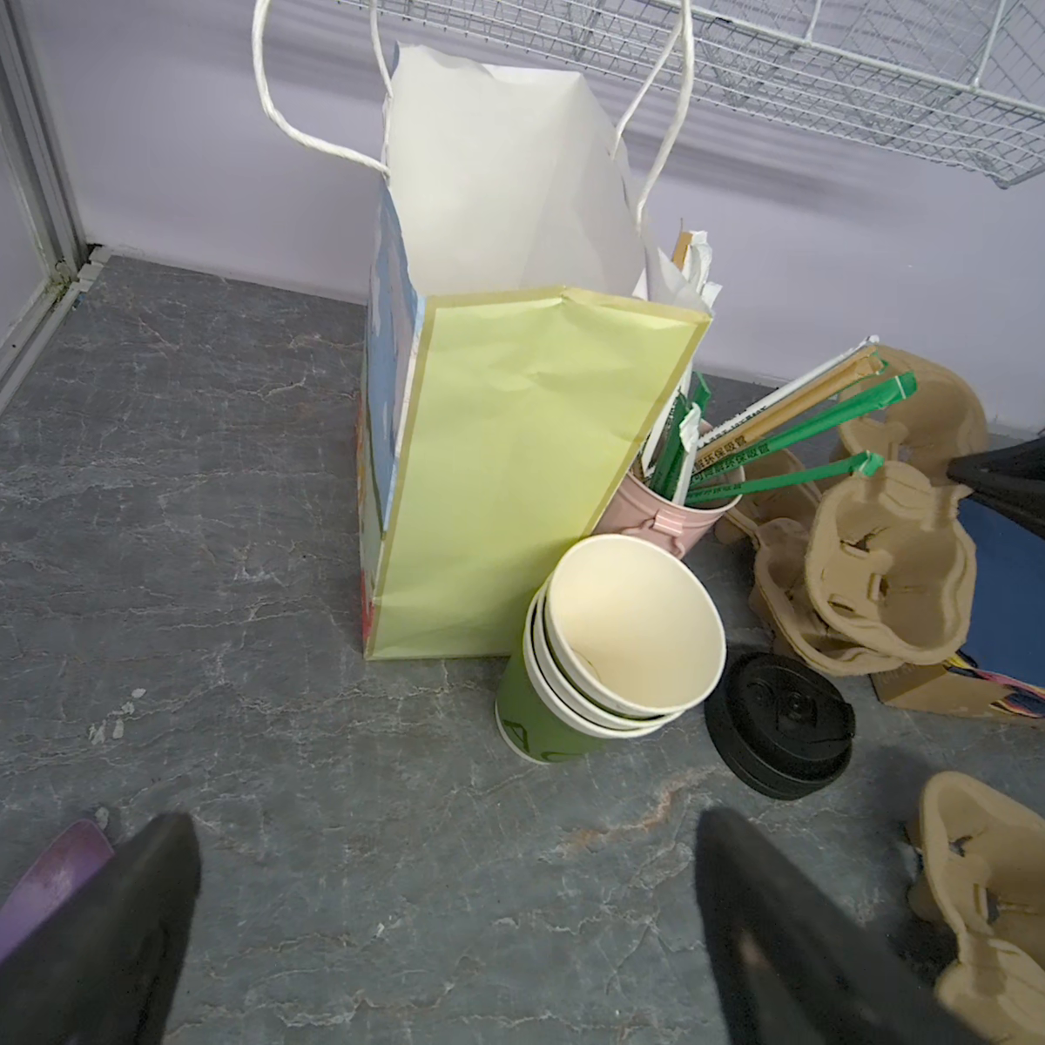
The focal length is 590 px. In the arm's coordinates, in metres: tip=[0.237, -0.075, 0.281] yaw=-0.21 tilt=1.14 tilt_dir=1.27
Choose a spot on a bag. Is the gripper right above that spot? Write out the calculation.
Bag: at (538, 324)
Going straight down, the gripper lands at: (325, 964)
Error right in the image ~ 0.041 m
Error up in the image ~ 0.161 m
Image right, in the arm's axes = (cos(yaw), sin(yaw)) = (cos(-0.21), sin(-0.21)) = (0.978, -0.208)
Image up, in the arm's axes = (-sin(yaw), cos(yaw)) = (0.208, 0.978)
Move = error right * image right + error up * image up = 0.041 * (0.978, -0.208) + 0.161 * (0.208, 0.978) = (0.074, 0.149) m
Goal = tip + move = (0.237, -0.075) + (0.074, 0.149) = (0.311, 0.074) m
Length of the move = sqrt(0.074**2 + 0.149**2) = 0.166 m
Lined up (within 0.02 m)? 0.166 >= 0.02, so no
